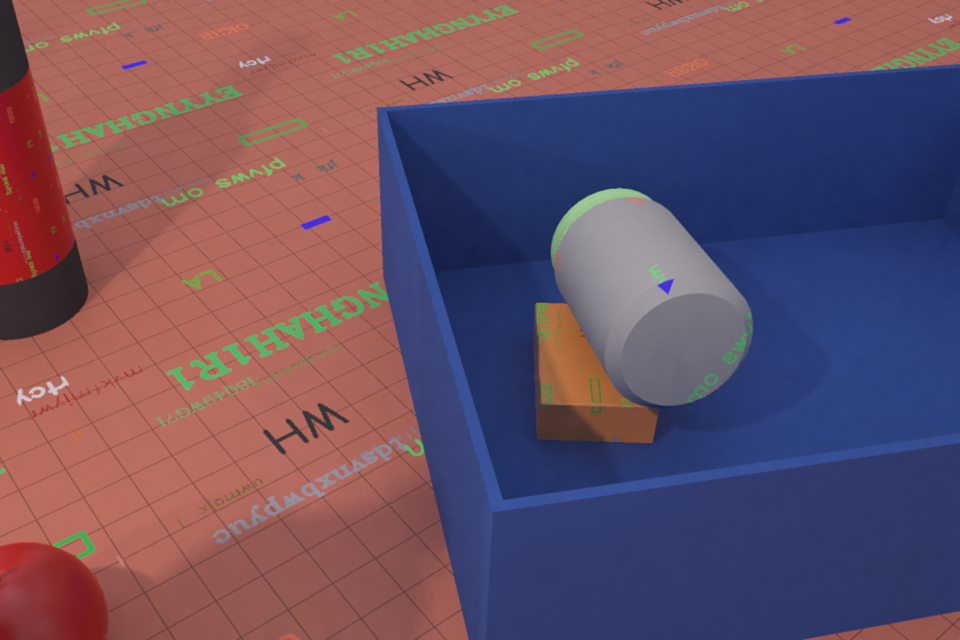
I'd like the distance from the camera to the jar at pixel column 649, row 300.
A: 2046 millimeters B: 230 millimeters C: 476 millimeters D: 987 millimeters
C: 476 millimeters
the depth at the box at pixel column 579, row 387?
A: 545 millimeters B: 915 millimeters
A: 545 millimeters
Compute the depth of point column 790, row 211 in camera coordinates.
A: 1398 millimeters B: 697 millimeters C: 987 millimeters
B: 697 millimeters
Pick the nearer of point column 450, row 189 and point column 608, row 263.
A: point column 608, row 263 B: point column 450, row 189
A: point column 608, row 263
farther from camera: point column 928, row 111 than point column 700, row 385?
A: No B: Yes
B: Yes
